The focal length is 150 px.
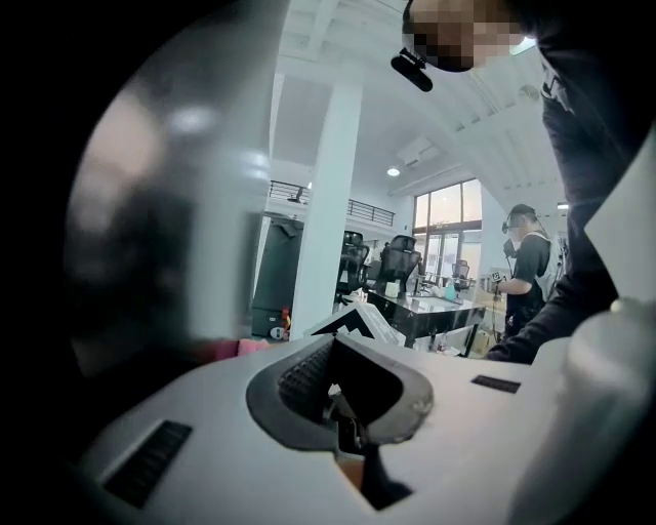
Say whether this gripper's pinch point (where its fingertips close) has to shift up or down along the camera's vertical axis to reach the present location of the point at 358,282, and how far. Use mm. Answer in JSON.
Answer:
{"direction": "down", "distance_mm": 288}

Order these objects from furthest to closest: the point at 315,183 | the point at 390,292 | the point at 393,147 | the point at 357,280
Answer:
1. the point at 393,147
2. the point at 357,280
3. the point at 390,292
4. the point at 315,183

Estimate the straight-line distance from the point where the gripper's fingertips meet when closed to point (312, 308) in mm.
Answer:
813

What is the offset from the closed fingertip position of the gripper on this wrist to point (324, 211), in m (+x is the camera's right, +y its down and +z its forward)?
(-0.046, -0.320, 0.748)

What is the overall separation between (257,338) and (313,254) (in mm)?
944

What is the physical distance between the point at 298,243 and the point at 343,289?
1.112m

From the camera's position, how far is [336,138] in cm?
84.6

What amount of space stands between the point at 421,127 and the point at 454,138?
1.144 m

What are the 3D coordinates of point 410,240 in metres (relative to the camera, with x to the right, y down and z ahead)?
(0.916, -0.209, 1.671)

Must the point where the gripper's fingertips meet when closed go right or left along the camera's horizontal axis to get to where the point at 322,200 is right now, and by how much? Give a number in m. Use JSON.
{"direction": "left", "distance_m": 0.058}

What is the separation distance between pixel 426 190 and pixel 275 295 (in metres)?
7.454

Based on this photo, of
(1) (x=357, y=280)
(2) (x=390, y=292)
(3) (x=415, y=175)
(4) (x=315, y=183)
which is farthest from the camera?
(3) (x=415, y=175)

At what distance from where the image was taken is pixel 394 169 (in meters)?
5.599

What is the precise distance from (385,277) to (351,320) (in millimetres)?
1757

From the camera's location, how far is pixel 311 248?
85.1cm

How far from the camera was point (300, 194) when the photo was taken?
648.9 cm

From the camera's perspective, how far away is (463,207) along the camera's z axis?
440.2cm

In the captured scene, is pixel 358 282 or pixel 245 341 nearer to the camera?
pixel 245 341

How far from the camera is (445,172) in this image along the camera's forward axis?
15.008 feet

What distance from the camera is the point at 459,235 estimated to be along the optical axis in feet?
14.870

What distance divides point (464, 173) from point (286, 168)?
698.6 centimetres

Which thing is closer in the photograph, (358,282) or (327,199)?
(327,199)

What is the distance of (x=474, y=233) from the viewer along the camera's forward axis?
4.029 metres

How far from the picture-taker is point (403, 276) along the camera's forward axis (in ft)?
5.837

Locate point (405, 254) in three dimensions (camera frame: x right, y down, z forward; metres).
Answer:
(0.860, -0.043, 1.696)

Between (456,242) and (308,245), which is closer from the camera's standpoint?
(308,245)

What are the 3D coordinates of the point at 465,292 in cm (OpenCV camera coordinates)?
(397.1, 101.4, 367.3)
